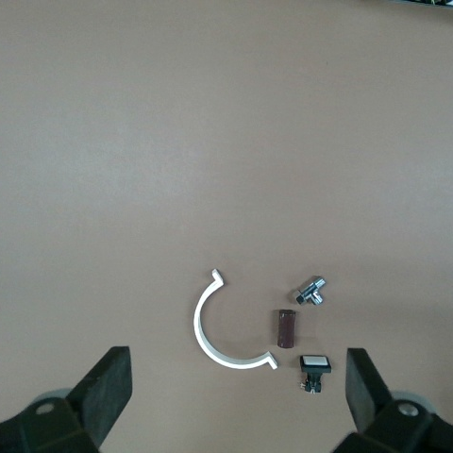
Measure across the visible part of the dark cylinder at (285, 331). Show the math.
Actual size ≈ 6.5 cm
Edge pixels: (285, 347), (287, 310)
Size in the image = √((287 - 285)² + (347 - 310)²) = 37 px
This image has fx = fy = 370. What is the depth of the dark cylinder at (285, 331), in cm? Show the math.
Depth = focal length × actual size / size in the image = 370 × 6.5 / 37 = 65.0 cm
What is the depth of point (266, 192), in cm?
63.2
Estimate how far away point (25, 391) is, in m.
0.64
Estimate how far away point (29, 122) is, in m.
0.61
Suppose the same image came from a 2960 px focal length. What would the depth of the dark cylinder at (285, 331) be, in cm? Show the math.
Depth = focal length × actual size / size in the image = 2960 × 6.5 / 37 = 520.0 cm
